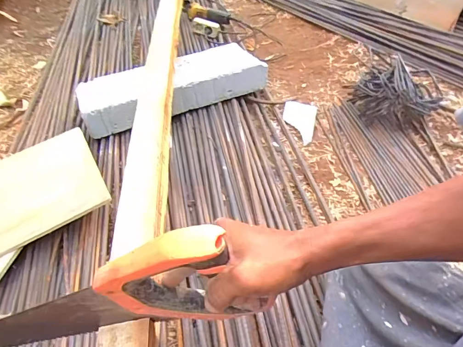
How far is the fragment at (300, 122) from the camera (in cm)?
112.2
